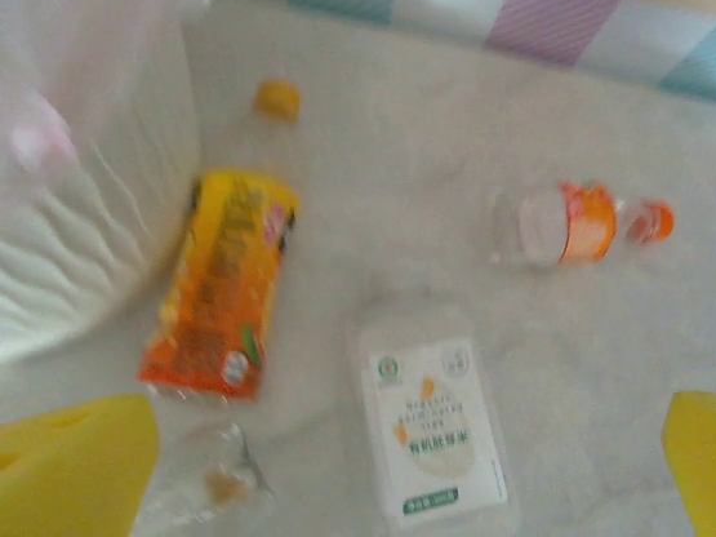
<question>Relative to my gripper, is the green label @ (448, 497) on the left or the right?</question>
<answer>right</answer>
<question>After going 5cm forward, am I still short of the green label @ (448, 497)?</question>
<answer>yes</answer>
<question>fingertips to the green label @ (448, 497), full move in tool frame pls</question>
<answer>right 2.1cm, down 16.5cm, forward 10.4cm</answer>
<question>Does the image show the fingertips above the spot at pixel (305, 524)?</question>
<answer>yes</answer>
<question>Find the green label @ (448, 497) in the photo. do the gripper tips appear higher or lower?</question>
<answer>higher</answer>
